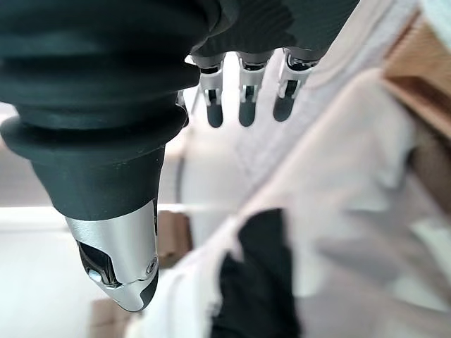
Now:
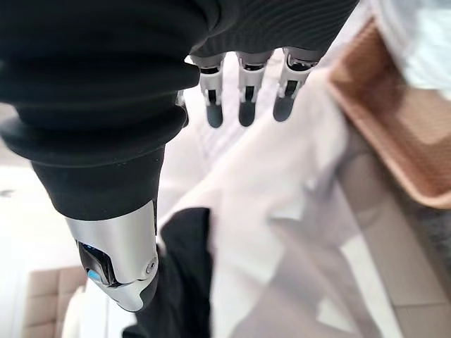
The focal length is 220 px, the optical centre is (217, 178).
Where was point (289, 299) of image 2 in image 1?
[377, 287]
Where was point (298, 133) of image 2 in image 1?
[359, 129]
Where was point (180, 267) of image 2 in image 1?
[260, 263]
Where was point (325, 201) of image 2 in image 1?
[398, 191]
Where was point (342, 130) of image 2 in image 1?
[406, 121]
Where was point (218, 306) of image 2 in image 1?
[303, 298]
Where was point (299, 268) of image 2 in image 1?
[383, 257]
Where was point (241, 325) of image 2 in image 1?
[330, 314]
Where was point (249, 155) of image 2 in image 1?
[312, 156]
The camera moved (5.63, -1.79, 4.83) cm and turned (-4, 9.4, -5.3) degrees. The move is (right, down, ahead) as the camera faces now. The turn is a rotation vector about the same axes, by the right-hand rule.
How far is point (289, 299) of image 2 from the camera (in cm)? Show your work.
Match in image 1: (377, 287)
Lens distortion: small
Without the rotation = (377, 287) rotated by (4, -9.4, 5.3) degrees = (315, 271)
Shift in y = 271 - 299 = -28 px
Pixels from centre = 271 - 178 = 93 px
Depth = (focal length · move down - pixels from centre · move ahead) / shift = (220 · (-1.79) - 93 · 4.83) / (-28) = (-393.8 - 449.19) / (-28) = -842.99 / (-28) = 30.1 cm
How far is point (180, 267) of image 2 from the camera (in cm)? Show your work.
Match in image 1: (260, 263)
Lens distortion: small
Without the rotation = (260, 263) rotated by (4, -9.4, 5.3) degrees = (216, 246)
Shift in x = 216 - 180 = 36 px
Pixels from centre = 216 - 217 = -1 px
Depth = (focal length · move right - pixels from centre · move ahead) / shift = (220 · 5.63 - (-1) · 4.83) / 36 = (1238.6 - (-4.83)) / 36 = 1243.43 / 36 = 34.5 cm
